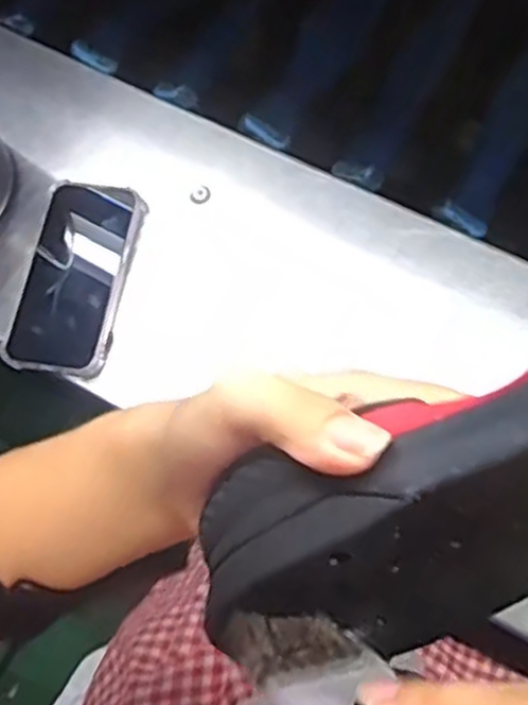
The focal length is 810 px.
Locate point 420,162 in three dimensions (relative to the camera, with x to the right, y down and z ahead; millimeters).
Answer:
(143, -174, 721)

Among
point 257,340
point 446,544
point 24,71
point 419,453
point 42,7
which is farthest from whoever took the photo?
point 42,7

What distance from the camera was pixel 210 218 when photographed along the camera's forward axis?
656 mm

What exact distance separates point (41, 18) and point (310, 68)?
0.275 metres

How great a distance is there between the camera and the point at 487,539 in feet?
0.882

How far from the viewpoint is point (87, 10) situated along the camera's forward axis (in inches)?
30.84

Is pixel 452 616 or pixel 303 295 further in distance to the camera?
pixel 303 295

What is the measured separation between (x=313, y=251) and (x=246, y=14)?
28.1 cm

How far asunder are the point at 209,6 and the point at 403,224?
0.316 m

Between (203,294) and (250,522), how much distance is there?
388 millimetres

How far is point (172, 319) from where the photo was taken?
62.7cm

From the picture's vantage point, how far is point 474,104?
28.42 inches

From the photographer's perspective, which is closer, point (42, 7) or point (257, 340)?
point (257, 340)

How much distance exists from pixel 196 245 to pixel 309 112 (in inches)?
7.98

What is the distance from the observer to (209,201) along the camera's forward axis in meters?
0.660

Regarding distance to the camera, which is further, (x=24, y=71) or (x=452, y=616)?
(x=24, y=71)

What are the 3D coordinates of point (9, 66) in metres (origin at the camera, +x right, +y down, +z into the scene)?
(-0.226, -0.256, 0.721)

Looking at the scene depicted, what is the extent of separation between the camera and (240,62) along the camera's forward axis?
768 millimetres

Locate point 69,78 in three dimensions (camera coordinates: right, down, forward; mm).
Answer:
(-172, -244, 714)

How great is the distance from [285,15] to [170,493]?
58.8 centimetres

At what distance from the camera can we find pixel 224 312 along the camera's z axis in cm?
62.7

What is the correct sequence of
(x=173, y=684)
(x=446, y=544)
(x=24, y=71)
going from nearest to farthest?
(x=446, y=544) < (x=173, y=684) < (x=24, y=71)

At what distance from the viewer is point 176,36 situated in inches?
30.40
